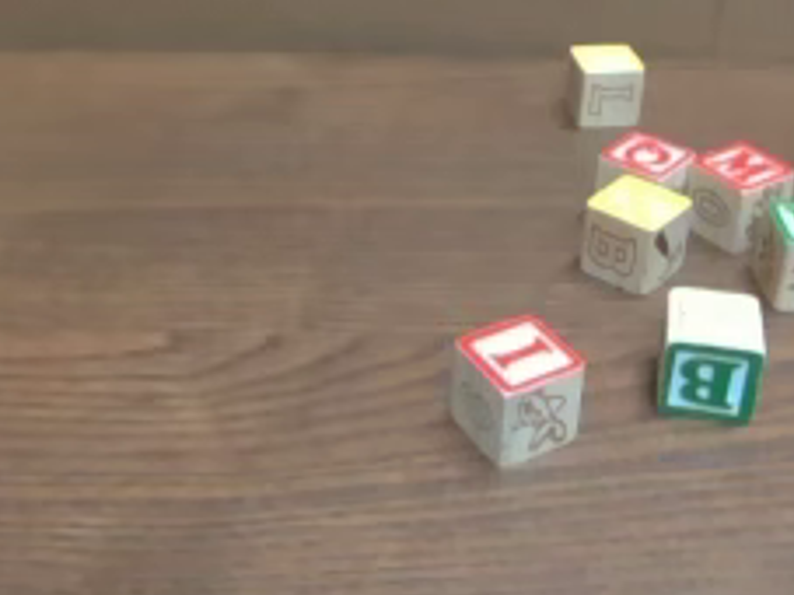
**Is the yellow-topped cube seen at (638, 211) over 26 millimetres across? Reply YES or NO.**
YES.

**Would a finger opening of 10 millimetres be too small for the green-print cube seen at (715, 330)? Reply YES or NO.**
YES.

**Which lateral direction should the green-print cube seen at (715, 330) be displaced in so that it is horizontally centred in the frame, the camera remaining stationary?**
left

**Judging by the image, which way, down or up, should the yellow-topped cube seen at (638, 211) go to reach the green-print cube seen at (715, 330)?**
down

